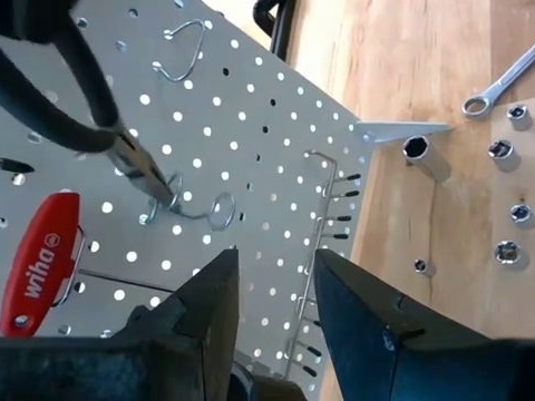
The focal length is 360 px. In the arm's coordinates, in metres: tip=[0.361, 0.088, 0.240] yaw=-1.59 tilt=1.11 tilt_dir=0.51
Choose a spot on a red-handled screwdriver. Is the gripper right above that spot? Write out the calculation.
Red-handled screwdriver: pixel (40, 262)
Where the gripper would land: (509, 350)
Gap right in the picture ≈ -0.125 m
Gap up in the picture ≈ 0.027 m
Picture right, in the arm's axes = (cos(yaw), sin(yaw)) = (cos(-1.59), sin(-1.59)) = (-0.019, -1.000)
Picture up, in the arm's axes = (-sin(yaw), cos(yaw)) = (1.000, -0.019)
Move = gap right × picture right + gap up × picture up = -0.125 × (-0.019, -1.000) + 0.027 × (1.000, -0.019) = (0.029, 0.124) m
Goal = tip + move = (0.361, 0.088) + (0.029, 0.124) = (0.390, 0.212) m
Distance to move = √(0.029² + 0.124²) = 0.127 m
Lined up (within 0.02 m)? 0.127 ≥ 0.02, so no
